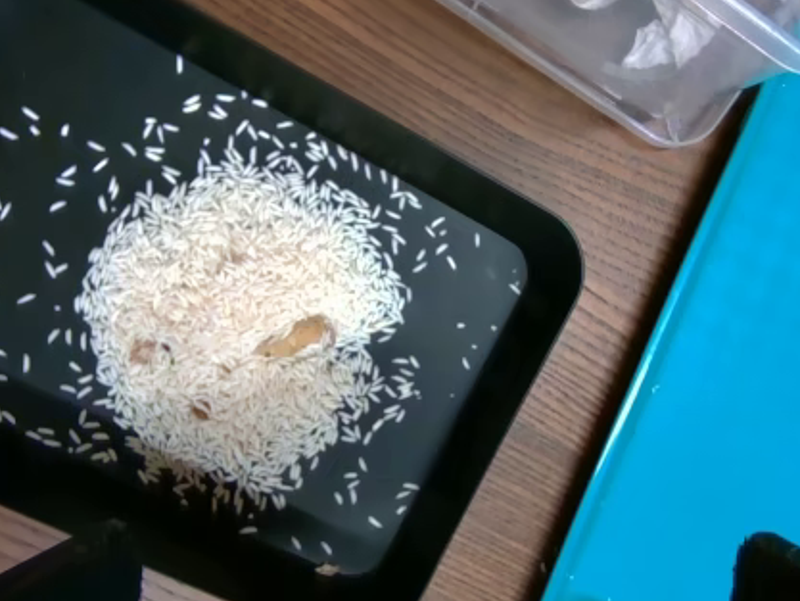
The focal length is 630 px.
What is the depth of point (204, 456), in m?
0.261
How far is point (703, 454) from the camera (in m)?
0.294
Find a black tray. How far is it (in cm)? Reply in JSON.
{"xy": [457, 258], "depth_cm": 27.0}
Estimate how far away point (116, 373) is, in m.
0.252
